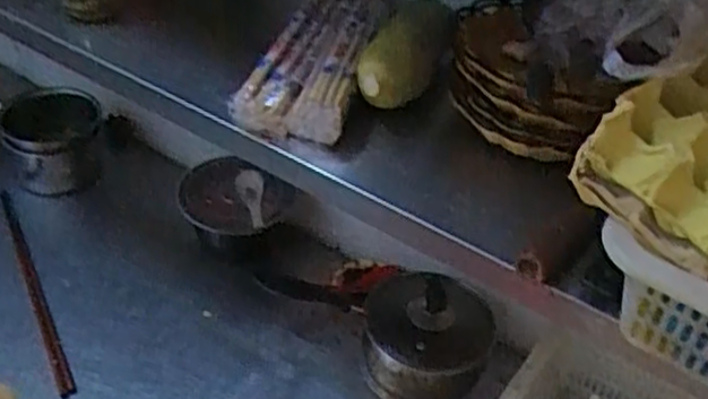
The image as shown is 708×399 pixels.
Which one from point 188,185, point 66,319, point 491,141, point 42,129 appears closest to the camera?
point 491,141

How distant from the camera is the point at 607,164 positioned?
19.16 inches

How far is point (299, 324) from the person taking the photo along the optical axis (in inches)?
40.12

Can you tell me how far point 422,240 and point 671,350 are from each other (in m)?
0.214

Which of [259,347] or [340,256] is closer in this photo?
[259,347]

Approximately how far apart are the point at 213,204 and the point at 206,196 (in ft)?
0.062

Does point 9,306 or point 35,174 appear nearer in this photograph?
point 9,306

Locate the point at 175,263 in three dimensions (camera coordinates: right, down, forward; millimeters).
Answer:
(-250, 90, 1101)

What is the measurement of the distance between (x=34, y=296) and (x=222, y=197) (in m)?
0.282

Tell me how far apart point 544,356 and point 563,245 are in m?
0.378

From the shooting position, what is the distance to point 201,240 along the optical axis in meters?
1.093

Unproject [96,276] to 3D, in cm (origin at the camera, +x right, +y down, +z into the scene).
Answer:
(-35.8, 10.7, 109.0)

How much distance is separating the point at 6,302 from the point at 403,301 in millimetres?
519

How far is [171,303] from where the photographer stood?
1064mm

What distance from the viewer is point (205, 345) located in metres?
1.006

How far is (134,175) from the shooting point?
118.6 cm

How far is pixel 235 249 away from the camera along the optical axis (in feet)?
3.492

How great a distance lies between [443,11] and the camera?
0.757 m

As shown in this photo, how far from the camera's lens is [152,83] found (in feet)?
2.460

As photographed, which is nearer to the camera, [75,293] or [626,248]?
[626,248]

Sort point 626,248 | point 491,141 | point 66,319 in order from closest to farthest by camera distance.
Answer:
1. point 626,248
2. point 491,141
3. point 66,319

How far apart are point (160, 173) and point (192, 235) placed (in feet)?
0.424

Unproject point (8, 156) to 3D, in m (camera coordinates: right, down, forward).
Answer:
(-0.513, -0.064, 1.158)
